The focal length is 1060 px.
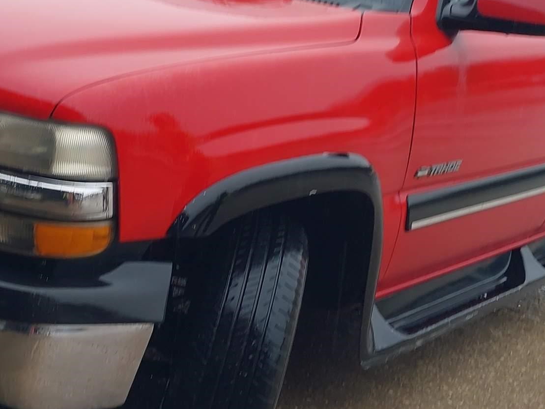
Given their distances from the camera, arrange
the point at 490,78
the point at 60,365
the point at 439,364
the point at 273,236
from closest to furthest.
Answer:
the point at 60,365 → the point at 273,236 → the point at 490,78 → the point at 439,364

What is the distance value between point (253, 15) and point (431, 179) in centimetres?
84

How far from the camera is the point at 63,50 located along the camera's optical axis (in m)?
2.34

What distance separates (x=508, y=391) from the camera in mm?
4064

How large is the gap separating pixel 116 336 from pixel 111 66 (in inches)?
23.9

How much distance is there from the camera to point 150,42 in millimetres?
2490

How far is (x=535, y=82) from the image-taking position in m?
3.71

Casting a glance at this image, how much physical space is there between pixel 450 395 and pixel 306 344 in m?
0.56

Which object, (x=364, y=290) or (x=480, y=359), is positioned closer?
(x=364, y=290)

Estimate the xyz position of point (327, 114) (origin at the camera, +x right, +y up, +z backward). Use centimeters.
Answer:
(14, 24, -278)

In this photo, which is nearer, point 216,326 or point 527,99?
point 216,326

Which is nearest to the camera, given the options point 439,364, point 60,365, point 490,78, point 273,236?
point 60,365

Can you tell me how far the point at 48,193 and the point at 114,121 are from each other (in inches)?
8.3

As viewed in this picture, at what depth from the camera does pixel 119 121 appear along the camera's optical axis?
226 centimetres

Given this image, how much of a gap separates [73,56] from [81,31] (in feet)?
0.47

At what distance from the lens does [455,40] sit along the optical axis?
330 centimetres

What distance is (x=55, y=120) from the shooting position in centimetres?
219

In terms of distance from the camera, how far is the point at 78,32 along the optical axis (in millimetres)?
2440

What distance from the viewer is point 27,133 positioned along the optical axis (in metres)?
2.20

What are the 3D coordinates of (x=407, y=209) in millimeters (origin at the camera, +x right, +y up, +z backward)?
(402, -12, -3240)

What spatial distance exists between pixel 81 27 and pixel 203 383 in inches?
36.4

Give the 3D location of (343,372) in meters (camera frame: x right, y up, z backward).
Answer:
(0.26, -0.62, -3.98)
